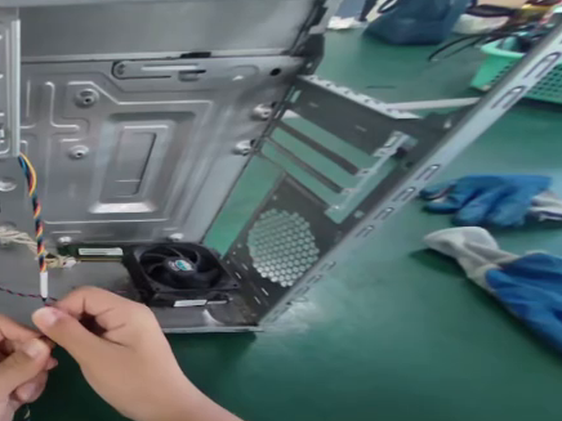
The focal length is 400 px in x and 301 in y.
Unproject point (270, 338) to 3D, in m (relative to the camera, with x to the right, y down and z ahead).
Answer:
(-0.002, 0.164, 0.464)

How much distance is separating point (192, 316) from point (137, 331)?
18.3cm

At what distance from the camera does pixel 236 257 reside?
0.492m

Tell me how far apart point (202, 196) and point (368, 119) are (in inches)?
7.16

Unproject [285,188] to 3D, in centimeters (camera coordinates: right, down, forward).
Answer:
(0.6, -2.4, 43.0)

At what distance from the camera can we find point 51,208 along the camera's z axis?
0.404m

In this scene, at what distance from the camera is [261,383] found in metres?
0.405

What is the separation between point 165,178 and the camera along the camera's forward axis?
44.5cm

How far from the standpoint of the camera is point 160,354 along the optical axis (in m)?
0.259

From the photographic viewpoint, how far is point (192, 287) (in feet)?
1.322

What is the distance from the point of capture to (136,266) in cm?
40.5

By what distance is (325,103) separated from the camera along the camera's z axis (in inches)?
15.41

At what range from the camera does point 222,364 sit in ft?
1.359

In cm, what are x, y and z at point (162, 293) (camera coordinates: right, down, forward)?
(-8.5, 9.9, 38.7)
